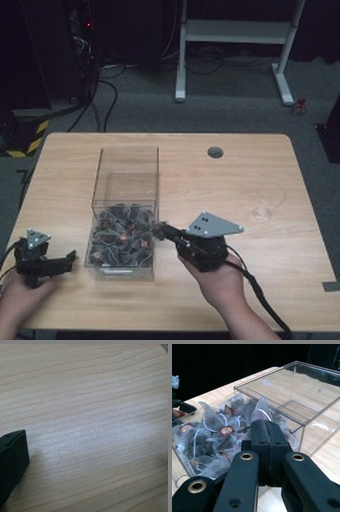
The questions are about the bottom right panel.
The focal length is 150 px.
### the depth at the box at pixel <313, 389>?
about 37.2 centimetres

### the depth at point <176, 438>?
about 22.3 centimetres

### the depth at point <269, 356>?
about 142.6 centimetres

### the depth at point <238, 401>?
about 25.5 centimetres

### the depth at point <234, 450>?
about 20.0 centimetres

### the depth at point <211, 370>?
about 123.6 centimetres

